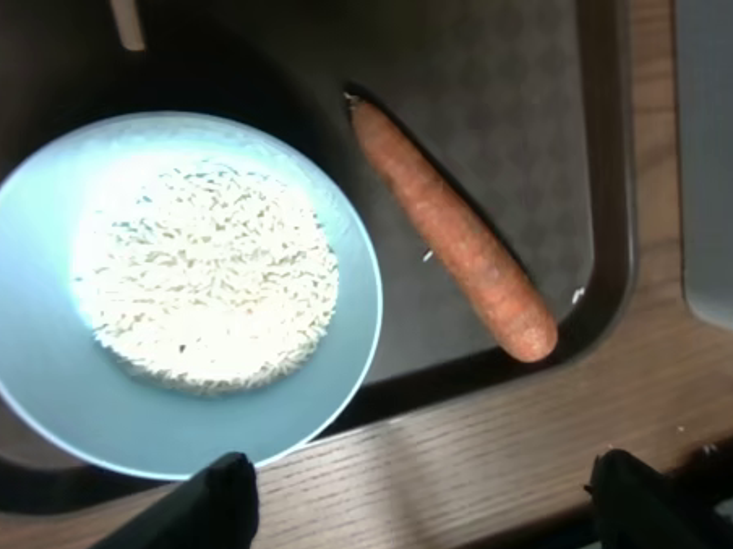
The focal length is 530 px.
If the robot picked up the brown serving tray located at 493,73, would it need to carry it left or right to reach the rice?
Left
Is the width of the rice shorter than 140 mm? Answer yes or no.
Yes
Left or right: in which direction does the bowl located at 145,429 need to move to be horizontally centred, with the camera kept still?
Right
